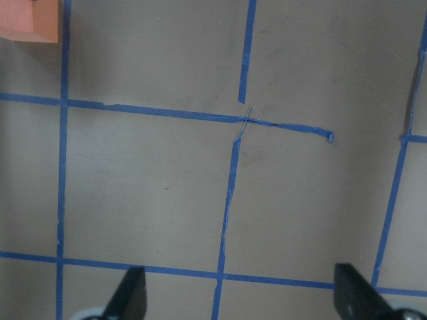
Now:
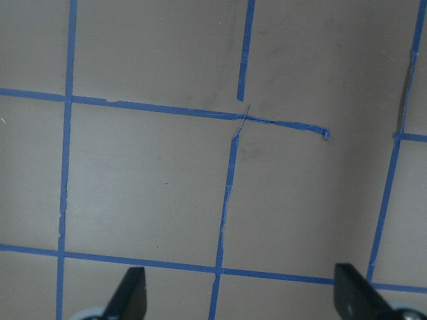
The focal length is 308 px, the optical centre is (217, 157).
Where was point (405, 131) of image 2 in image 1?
[412, 133]
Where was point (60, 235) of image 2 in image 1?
[58, 242]
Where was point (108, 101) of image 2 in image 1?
[105, 104]
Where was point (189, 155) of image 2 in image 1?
[189, 159]
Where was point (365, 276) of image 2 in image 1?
[369, 279]
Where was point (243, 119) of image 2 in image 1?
[245, 121]
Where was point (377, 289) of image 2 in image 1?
[382, 293]
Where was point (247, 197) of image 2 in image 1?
[249, 202]
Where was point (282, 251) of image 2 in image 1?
[285, 256]
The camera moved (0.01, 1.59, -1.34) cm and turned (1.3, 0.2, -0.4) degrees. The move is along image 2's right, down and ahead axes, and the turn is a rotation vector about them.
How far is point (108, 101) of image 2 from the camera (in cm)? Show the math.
Match in image 1: (105, 104)
Lens distortion: small
Without the rotation = (105, 104) rotated by (-1.3, -0.2, 0.4) degrees = (105, 110)
Disparity in y = 110 - 101 = 9 px, too small to triangulate
Depth by eye ≈ 44.5 cm
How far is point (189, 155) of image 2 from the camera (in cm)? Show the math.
Match in image 1: (189, 159)
Lens distortion: small
Without the rotation = (189, 159) rotated by (-1.3, -0.2, 0.4) degrees = (188, 166)
Disparity in y = 166 - 155 = 11 px
Pixels from centre = 166 - 157 = 9 px
Depth = (focal length · move down - pixels from centre · move ahead) / disparity = (308 · 1.59 - 9 · (-1.34)) / 11 = (489.72 - (-12.06)) / 11 = 501.78 / 11 = 45.6 cm
